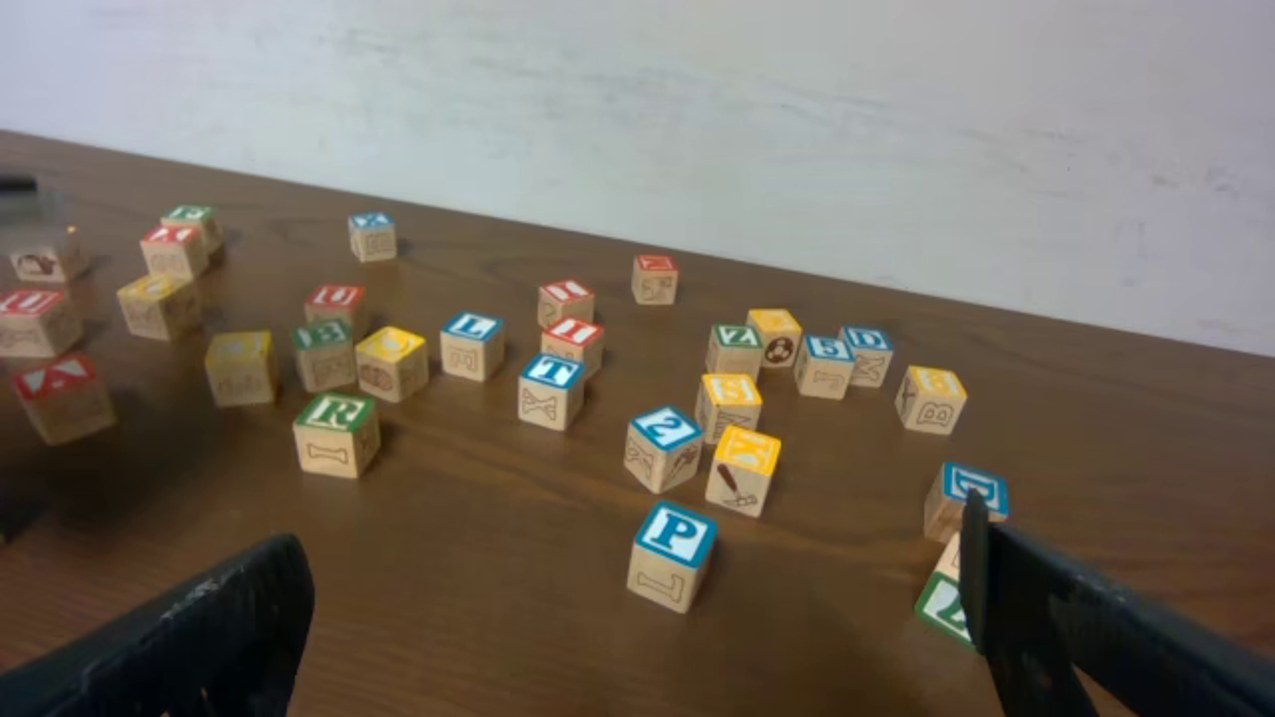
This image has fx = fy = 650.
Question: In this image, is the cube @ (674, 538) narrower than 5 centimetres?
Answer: Yes

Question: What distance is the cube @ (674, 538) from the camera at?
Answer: 27.6 centimetres

